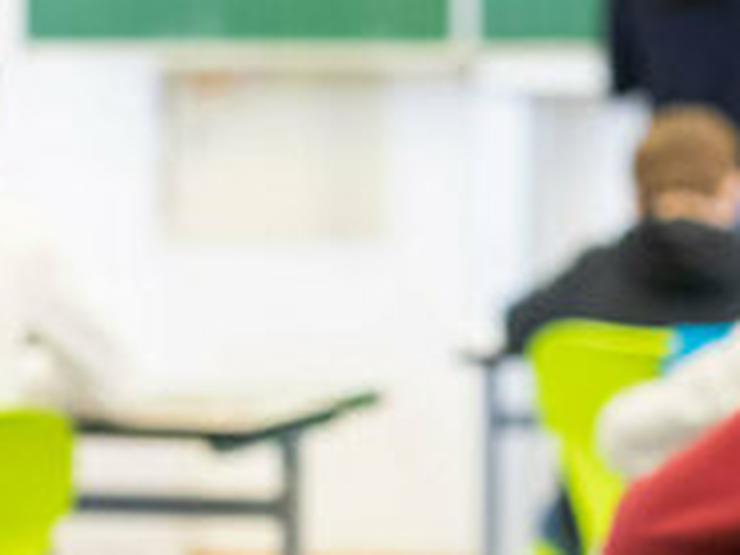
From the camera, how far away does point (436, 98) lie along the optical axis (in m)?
6.89

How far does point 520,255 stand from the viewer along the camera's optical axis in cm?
678

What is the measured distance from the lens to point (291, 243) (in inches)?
277

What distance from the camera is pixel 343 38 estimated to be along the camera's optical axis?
6.75 meters

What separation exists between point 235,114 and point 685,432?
3712 mm

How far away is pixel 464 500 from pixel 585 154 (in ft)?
2.75

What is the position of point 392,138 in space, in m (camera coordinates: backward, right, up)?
(-6.94, 0.05, 0.31)

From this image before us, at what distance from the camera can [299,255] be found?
7038 millimetres

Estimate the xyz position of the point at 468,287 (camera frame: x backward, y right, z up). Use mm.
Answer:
(-6912, 220, -22)

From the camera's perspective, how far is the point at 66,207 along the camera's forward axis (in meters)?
7.17

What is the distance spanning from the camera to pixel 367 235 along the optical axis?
6993mm

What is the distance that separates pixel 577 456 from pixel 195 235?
115 inches

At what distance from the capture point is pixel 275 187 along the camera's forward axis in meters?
7.03

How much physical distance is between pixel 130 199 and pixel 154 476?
2.08 ft

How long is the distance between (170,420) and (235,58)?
316 centimetres

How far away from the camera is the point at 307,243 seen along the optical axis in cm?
703

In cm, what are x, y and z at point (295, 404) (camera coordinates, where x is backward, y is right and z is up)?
(-398, -9, -16)
